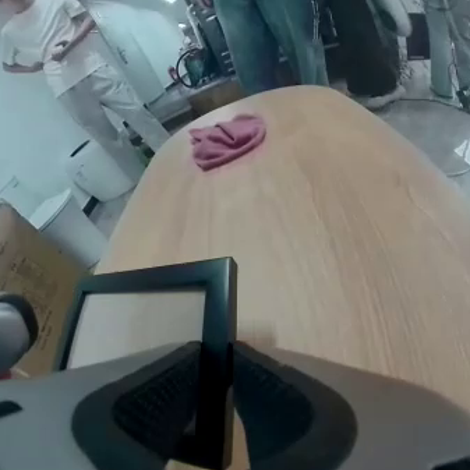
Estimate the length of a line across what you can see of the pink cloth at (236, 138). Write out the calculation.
Actual size ≈ 14.2 cm
Edge pixels: (192, 152), (266, 130)
Size in the image = √((266 - 192)² + (152 - 130)²) = 77 px
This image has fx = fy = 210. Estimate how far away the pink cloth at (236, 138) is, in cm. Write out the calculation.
Depth = focal length × actual size / size in the image = 210 × 14.2 / 77 = 38.7 cm
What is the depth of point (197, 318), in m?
0.112
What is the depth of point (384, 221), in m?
0.165
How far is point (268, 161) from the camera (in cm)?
29.8
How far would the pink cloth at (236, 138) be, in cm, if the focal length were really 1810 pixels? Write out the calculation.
Depth = focal length × actual size / size in the image = 1810 × 14.2 / 77 = 333.8 cm
